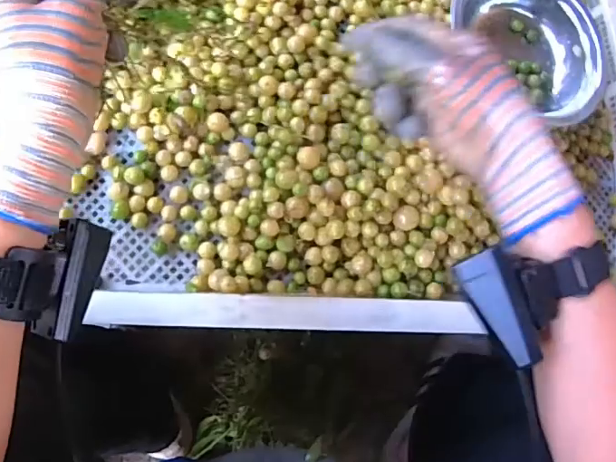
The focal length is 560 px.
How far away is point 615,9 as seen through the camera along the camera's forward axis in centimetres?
53.4

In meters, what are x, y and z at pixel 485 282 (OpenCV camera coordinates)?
(0.099, 0.026, 0.300)

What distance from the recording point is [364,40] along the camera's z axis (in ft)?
1.165

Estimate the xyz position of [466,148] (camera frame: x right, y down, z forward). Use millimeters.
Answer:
(96, -51, 324)

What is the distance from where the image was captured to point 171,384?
0.647 m

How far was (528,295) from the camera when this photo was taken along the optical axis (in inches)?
11.44

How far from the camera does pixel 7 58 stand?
0.721 feet

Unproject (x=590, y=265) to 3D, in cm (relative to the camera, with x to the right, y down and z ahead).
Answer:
(16.6, 1.4, 29.6)

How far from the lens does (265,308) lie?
1.366 ft

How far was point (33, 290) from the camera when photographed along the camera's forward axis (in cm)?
23.7

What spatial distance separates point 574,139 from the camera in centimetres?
52.1

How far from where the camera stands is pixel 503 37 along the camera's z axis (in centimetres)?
48.8
